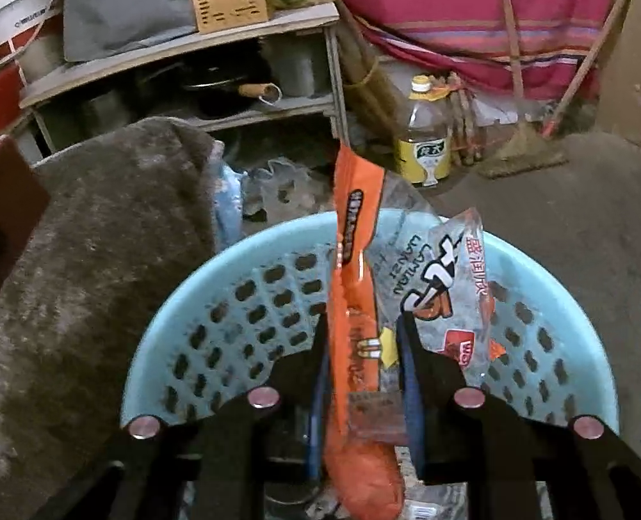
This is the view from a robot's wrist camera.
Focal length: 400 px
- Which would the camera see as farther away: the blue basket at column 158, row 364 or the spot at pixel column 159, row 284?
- The spot at pixel column 159, row 284
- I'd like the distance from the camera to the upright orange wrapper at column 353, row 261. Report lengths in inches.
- 4.5 inches
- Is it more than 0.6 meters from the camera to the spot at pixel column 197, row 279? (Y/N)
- N
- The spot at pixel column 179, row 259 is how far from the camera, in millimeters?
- 305 millimeters
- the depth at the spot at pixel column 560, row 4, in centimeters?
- 89.7 centimeters
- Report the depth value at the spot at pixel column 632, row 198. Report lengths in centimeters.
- 93.2 centimeters
